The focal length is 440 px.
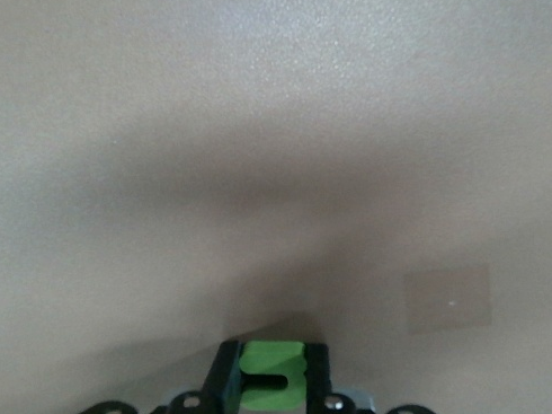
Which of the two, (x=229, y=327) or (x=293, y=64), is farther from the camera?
(x=229, y=327)

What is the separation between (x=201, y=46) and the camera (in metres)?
0.139

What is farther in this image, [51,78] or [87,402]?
[87,402]

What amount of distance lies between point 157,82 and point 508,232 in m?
0.127

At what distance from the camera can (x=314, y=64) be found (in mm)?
137

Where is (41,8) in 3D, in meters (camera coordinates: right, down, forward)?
(-0.073, -0.062, 0.140)

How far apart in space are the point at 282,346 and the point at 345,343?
2.3cm

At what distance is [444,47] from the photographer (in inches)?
5.25

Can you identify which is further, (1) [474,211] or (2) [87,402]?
(2) [87,402]

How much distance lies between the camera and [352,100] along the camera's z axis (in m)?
0.139

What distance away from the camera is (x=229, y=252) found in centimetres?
15.2

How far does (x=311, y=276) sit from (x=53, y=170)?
94mm

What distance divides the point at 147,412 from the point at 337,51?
0.148 meters

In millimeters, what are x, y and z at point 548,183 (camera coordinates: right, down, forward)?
(91, -8, 139)

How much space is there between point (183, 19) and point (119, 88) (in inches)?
1.17

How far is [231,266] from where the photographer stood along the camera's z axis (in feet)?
0.503

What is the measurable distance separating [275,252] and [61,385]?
0.097 m

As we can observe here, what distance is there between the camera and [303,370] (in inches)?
6.00

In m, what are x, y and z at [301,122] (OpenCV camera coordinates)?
(0.008, -0.027, 0.142)

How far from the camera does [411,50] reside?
0.440ft

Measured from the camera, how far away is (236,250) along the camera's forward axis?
0.499 feet
